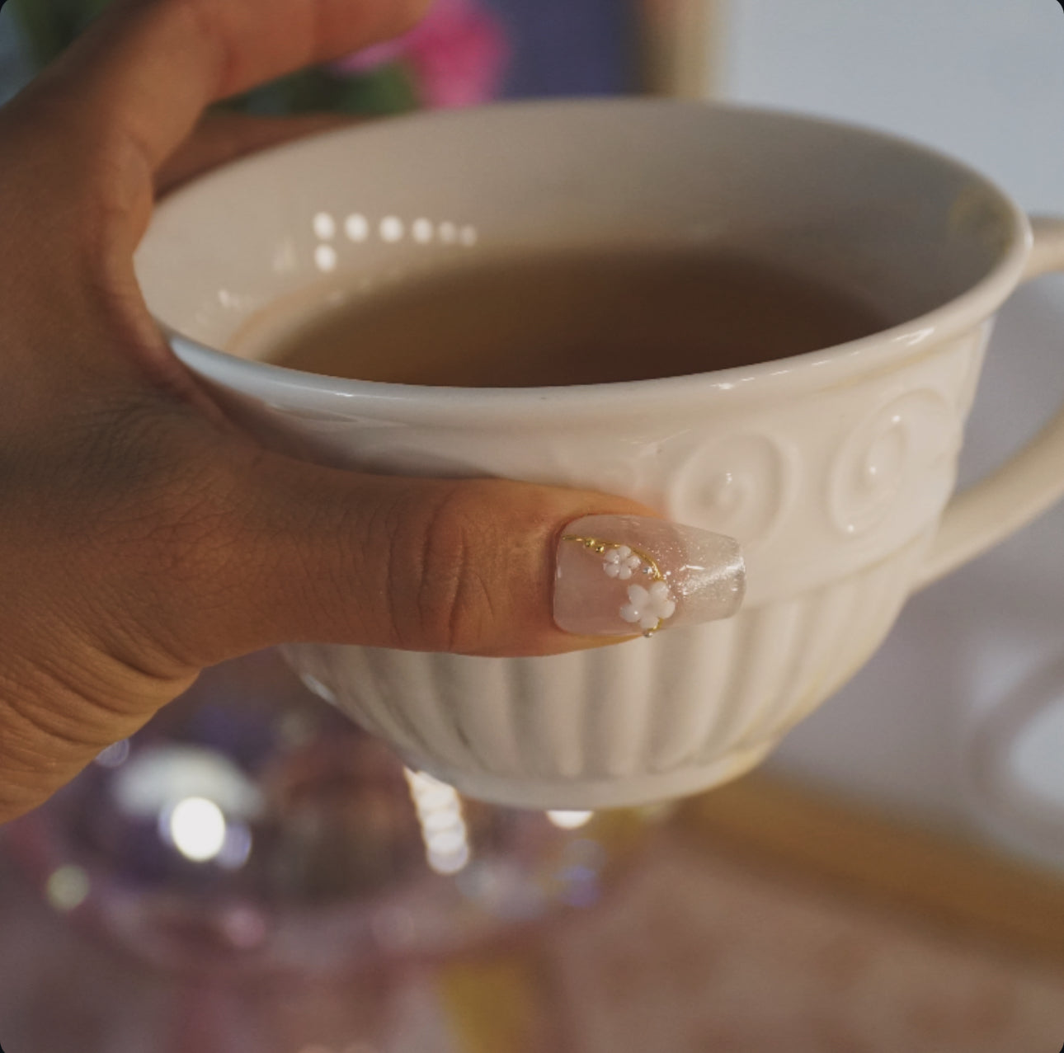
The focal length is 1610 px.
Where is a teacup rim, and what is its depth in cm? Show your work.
Location: (634, 391)
Edge pixels: (187, 365), (1023, 269)
Size in pixels = sqrt((1023 - 187)**2 + (365 - 269)**2) = 841 px
Physical size ~ 9.0 cm
Depth = focal length * physical size / size in pixels = 1610 * 9.0 / 841 = 17.2 cm
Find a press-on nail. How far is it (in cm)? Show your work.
Location: (644, 575)
Edge pixels: (557, 578), (744, 573)
Size in pixels = sqrt((744 - 557)**2 + (578 - 573)**2) = 187 px
Physical size ~ 2.1 cm
Depth = focal length * physical size / size in pixels = 1610 * 2.1 / 187 = 18.1 cm
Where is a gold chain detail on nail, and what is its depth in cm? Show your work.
Location: (633, 550)
Edge pixels: (563, 534), (663, 619)
Size in pixels = sqrt((663 - 563)**2 + (619 - 534)**2) = 131 px
Physical size ~ 1.5 cm
Depth = focal length * physical size / size in pixels = 1610 * 1.5 / 131 = 18.4 cm
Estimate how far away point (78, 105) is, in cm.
23.0
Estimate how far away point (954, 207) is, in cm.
21.6
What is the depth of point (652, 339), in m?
0.258
